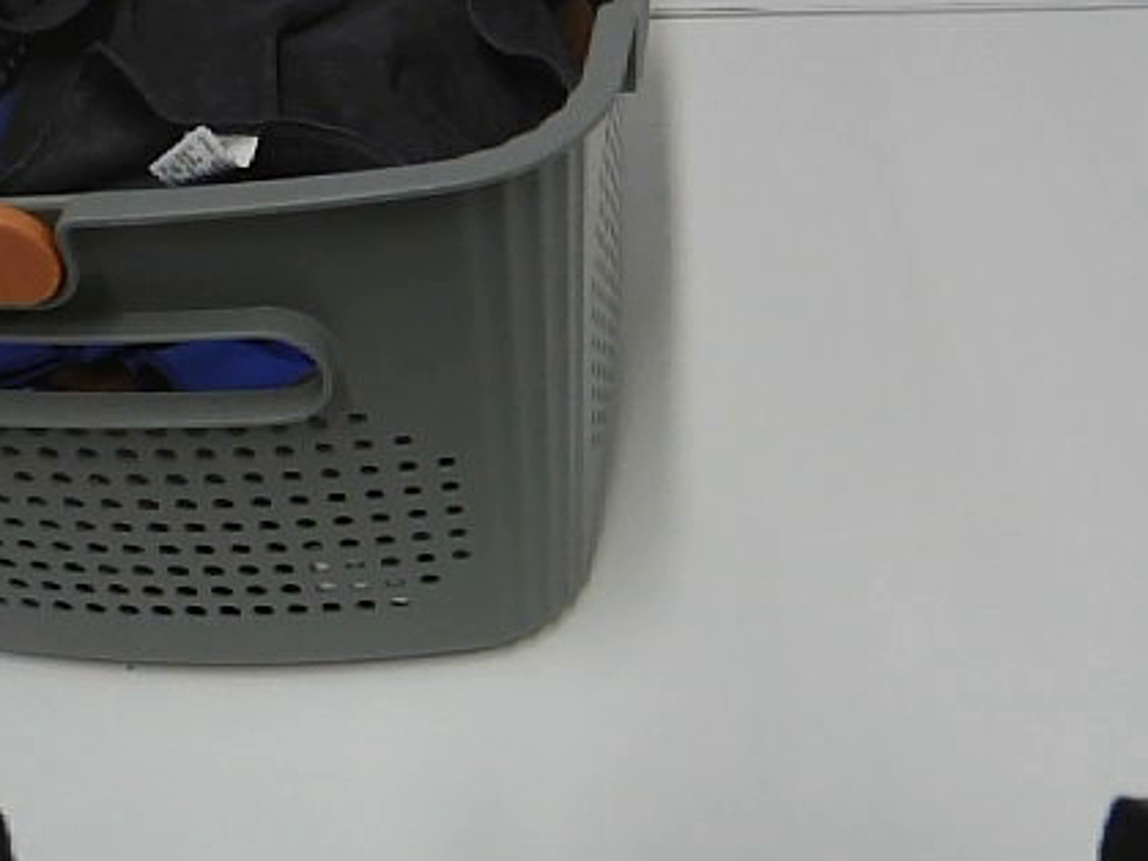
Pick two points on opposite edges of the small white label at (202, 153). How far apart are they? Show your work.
Real span ≈ 3.5 cm
Endpoints: (153, 162), (255, 144)
Apparent span = √((255 - 153)² + (162 - 144)²) = 104 px
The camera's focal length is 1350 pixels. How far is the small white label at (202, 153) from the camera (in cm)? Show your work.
Distance = focal length · real span / apparent span = 1350 · 3.5 / 104 = 45.4 cm
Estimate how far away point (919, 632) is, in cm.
43.4
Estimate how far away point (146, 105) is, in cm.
47.4
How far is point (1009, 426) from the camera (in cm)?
49.3
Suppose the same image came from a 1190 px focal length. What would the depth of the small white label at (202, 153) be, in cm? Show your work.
Distance = focal length · real span / apparent span = 1190 · 3.5 / 104 = 40.0 cm
